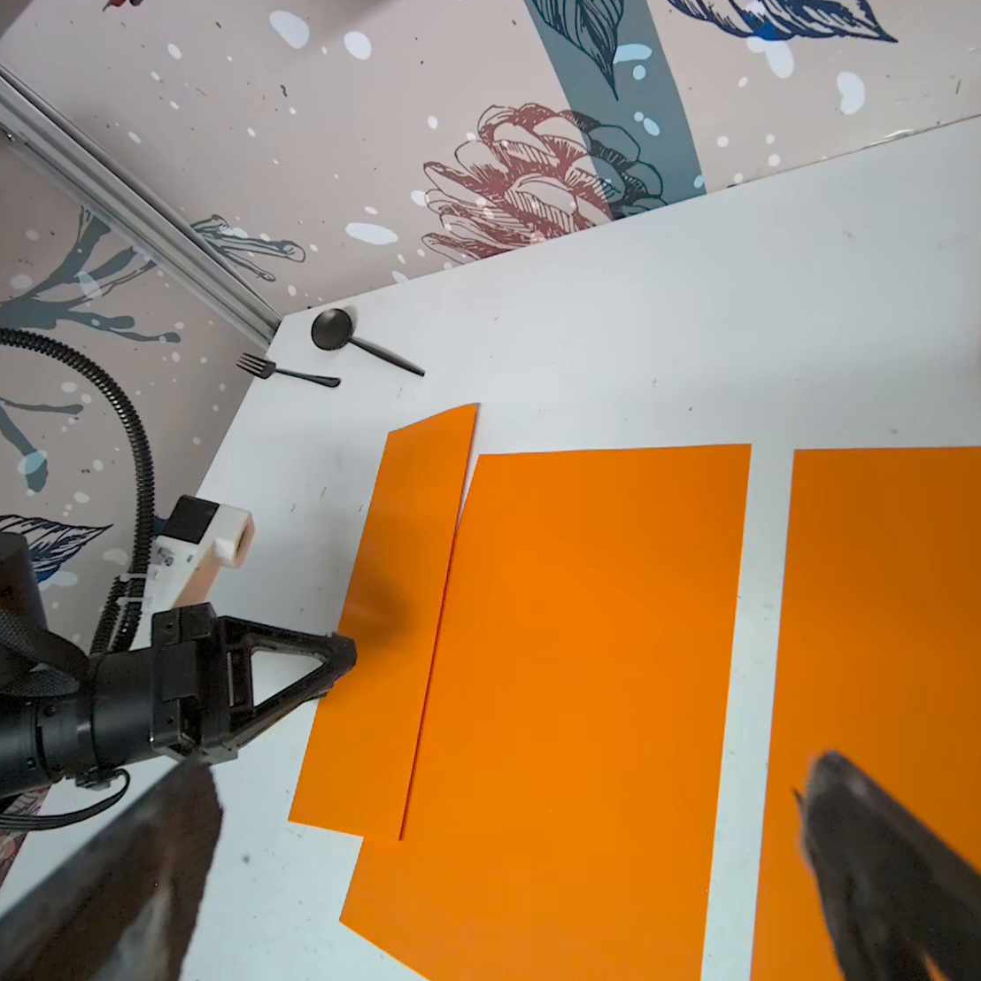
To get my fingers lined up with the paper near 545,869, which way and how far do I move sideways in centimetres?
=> Right 1.9 cm
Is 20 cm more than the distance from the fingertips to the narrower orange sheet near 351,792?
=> No
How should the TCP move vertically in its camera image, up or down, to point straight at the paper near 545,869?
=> Down
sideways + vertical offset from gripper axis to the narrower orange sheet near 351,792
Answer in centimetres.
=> Left 10.3 cm; down 27.8 cm
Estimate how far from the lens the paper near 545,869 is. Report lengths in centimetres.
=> About 30.6 cm
